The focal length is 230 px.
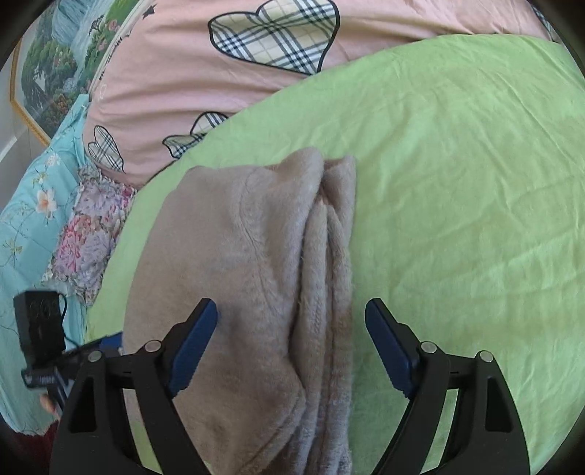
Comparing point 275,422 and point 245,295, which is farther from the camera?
point 245,295

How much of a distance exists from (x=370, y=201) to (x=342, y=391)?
140 millimetres

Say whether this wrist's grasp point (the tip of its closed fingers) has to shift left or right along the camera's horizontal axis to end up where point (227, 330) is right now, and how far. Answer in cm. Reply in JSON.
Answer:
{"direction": "left", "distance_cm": 3.8}

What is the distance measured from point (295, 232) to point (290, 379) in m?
0.087

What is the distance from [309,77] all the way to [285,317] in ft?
1.165

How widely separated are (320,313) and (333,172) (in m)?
0.126

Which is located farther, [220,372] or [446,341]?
[220,372]

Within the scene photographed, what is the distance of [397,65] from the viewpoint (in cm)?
21.0

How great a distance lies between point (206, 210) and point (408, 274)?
168 millimetres

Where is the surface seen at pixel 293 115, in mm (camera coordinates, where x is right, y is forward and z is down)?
(6, 291, -183)

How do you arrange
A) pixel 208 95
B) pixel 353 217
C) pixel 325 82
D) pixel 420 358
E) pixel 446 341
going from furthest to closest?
pixel 208 95
pixel 325 82
pixel 353 217
pixel 446 341
pixel 420 358

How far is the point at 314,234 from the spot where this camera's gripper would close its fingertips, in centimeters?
4.5

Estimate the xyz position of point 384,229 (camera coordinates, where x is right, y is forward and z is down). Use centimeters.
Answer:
(6.9, 15.4, -0.8)

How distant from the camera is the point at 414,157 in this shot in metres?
0.162

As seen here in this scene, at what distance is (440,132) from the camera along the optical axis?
154 millimetres

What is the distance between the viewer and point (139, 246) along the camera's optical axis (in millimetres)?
412

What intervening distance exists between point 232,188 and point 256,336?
0.126 metres

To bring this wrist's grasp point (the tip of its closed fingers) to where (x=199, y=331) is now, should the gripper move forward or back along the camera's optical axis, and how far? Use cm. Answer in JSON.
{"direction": "back", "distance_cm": 3.9}

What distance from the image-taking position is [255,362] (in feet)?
0.351

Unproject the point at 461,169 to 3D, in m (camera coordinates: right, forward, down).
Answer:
(0.134, 0.131, -0.056)

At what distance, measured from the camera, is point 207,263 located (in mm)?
155

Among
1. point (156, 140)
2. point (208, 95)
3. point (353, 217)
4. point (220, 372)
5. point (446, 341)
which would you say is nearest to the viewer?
point (446, 341)

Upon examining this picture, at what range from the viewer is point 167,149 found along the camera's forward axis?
1.547 ft

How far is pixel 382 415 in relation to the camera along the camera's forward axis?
0.089 meters

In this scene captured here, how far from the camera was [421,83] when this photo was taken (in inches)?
7.22

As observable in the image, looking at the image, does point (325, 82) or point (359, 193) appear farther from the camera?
point (325, 82)

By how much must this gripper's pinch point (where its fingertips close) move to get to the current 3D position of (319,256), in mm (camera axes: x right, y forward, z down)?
(17, 4, -27)
